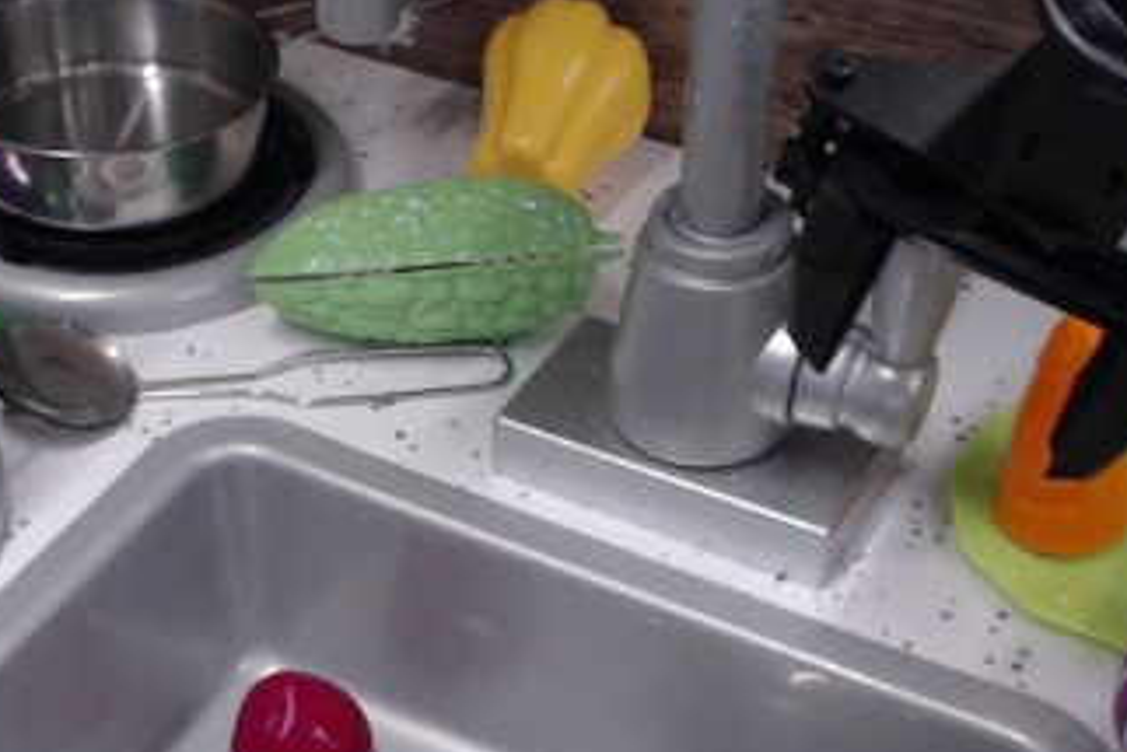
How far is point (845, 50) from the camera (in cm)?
40.1
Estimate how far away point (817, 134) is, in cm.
41.0
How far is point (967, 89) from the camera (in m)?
0.40
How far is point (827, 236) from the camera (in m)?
0.41
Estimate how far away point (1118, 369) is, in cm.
40.5
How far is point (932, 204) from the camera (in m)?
0.41
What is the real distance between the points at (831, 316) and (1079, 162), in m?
0.07
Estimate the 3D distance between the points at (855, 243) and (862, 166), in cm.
1.5
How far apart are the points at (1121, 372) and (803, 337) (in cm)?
6.7
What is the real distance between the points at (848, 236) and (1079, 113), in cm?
5.6
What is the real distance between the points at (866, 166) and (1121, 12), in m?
0.07
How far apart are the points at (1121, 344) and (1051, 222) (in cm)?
3.2
